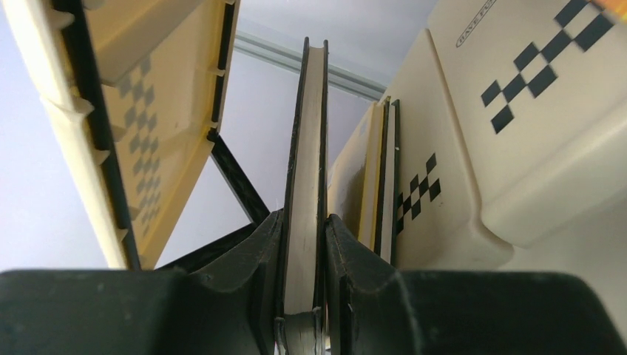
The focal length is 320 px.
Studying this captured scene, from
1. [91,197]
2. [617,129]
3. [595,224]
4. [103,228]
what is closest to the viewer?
[617,129]

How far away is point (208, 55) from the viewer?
0.315 m

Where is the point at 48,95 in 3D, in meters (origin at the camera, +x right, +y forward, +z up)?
(-0.102, 0.123, 0.033)

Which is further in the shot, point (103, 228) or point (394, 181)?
point (394, 181)

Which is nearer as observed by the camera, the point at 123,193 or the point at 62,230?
the point at 123,193

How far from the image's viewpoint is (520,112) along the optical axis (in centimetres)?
15.4

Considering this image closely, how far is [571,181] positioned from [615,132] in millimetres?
21

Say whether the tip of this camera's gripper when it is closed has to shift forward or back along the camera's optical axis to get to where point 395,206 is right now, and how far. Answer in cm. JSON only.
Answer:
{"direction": "forward", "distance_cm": 10.2}

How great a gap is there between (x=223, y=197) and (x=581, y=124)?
53.8 centimetres

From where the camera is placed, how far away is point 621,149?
0.356ft

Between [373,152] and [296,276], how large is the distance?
0.622ft

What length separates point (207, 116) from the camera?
1.306 feet

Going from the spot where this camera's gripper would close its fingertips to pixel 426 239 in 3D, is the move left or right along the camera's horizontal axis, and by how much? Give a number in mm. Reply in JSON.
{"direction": "right", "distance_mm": 77}

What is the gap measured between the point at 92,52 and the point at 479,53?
0.704 feet

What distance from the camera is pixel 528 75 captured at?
15.7 cm

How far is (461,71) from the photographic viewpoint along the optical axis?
22.2cm

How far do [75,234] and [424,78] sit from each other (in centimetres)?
56.0

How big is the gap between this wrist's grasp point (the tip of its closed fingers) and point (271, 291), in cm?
5.1

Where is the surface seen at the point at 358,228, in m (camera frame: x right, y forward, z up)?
(0.036, 0.237, -0.035)

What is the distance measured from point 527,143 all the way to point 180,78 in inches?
9.71

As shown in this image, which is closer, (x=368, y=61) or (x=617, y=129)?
(x=617, y=129)

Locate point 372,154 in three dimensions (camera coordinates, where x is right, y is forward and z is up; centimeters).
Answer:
(5.5, 28.1, 2.3)

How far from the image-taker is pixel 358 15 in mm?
518

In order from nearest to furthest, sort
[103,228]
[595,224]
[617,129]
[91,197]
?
[617,129] < [91,197] < [103,228] < [595,224]

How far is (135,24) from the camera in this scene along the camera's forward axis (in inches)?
6.39

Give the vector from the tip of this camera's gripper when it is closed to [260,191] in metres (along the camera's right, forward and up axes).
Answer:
(-0.089, 0.453, -0.002)

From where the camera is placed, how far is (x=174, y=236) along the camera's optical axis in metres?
0.555
